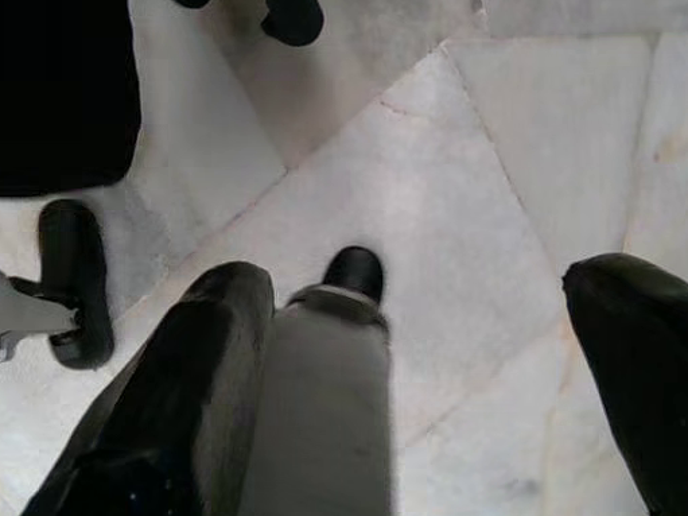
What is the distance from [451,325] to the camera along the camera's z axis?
0.635 meters

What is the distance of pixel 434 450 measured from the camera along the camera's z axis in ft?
2.138

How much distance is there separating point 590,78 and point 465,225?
0.730 feet

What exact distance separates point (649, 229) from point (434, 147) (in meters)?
0.267

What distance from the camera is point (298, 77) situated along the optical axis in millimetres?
613

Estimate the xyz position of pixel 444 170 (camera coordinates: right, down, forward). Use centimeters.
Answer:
(11.6, -10.1, 62.0)

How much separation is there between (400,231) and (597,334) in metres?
0.538

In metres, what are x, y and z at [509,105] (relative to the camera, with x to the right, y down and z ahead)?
(0.190, -0.175, 0.614)

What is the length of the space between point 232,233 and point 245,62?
0.198 metres

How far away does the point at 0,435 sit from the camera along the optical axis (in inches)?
25.63

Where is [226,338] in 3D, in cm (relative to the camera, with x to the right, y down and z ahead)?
(-1.6, 1.1, 7.3)

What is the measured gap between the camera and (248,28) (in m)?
0.608

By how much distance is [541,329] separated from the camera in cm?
63.5

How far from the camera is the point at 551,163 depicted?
619 millimetres

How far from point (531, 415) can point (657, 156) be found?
1.096ft

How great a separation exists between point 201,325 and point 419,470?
63.8 cm

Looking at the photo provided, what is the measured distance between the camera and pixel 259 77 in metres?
0.613

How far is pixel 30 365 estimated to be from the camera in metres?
0.643
